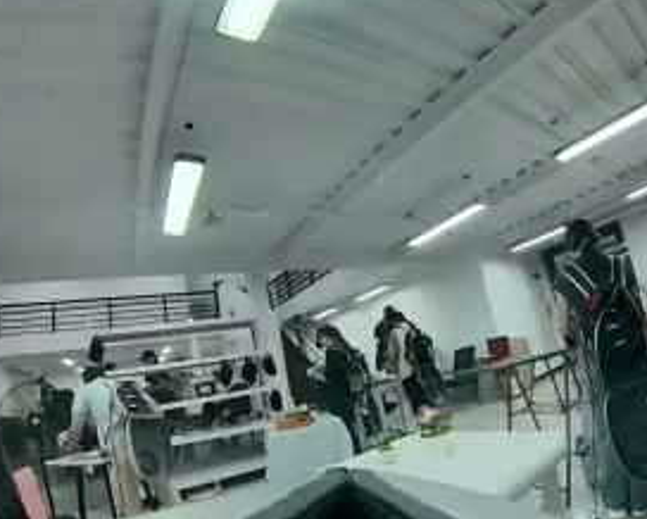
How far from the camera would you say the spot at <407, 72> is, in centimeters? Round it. About 232 centimeters.
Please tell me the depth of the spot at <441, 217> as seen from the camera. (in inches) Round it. About 197 inches.
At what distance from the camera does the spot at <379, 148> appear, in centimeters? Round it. About 317 centimeters.
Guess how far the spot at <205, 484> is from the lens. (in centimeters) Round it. About 332 centimeters.
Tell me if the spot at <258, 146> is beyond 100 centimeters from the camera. Yep.
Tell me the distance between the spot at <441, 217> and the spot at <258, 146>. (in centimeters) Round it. About 310 centimeters.
